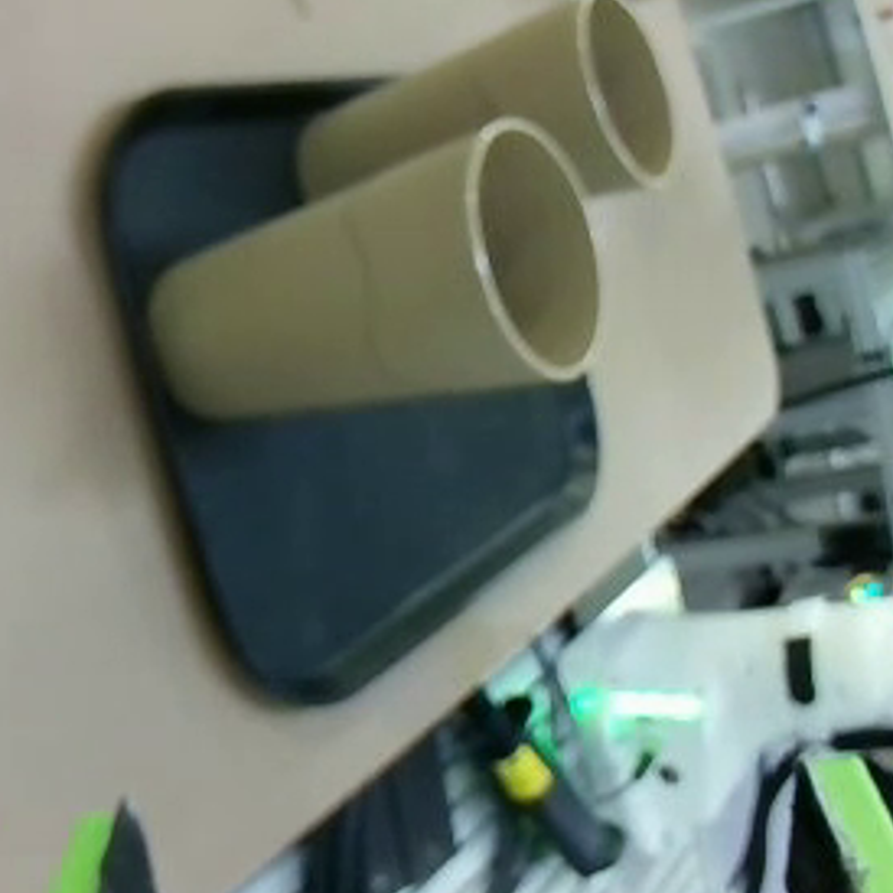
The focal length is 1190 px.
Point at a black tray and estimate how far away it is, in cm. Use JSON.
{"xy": [343, 526], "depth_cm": 52.0}
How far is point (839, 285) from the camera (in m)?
2.318
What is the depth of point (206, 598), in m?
0.451
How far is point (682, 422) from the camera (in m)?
0.844
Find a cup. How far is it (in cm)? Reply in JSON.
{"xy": [444, 278], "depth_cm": 35.3}
